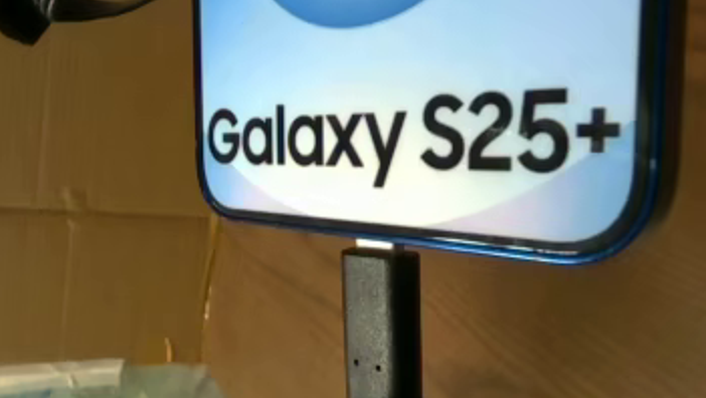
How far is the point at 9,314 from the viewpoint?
2.556 ft

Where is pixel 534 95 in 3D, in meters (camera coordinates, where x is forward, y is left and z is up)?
(0.071, -0.020, 0.011)

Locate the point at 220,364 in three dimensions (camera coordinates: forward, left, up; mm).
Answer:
(836, 170, -214)

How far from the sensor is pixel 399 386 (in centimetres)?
8.7

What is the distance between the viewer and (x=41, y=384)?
2.694ft

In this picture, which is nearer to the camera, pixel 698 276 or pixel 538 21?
pixel 538 21

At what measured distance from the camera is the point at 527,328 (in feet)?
1.271

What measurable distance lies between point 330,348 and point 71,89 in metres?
0.429

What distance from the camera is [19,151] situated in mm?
740

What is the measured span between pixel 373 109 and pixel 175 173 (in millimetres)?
782

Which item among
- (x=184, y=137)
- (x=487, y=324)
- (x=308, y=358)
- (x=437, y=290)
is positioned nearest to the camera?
(x=487, y=324)

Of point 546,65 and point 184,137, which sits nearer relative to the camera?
point 546,65

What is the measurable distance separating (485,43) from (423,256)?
41.2 cm

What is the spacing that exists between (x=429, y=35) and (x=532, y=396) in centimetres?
34.6

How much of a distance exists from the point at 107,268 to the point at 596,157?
82.9 cm

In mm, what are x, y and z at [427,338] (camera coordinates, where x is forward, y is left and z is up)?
(470, -54, -102)

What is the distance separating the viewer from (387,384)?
0.088 m

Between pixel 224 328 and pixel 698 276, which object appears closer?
pixel 698 276

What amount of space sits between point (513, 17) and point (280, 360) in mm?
644

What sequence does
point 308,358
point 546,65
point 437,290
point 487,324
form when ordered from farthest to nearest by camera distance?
point 308,358 → point 437,290 → point 487,324 → point 546,65

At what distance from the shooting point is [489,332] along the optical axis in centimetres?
41.6

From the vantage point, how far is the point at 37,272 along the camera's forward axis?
2.563ft

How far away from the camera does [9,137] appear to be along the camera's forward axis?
0.733 meters
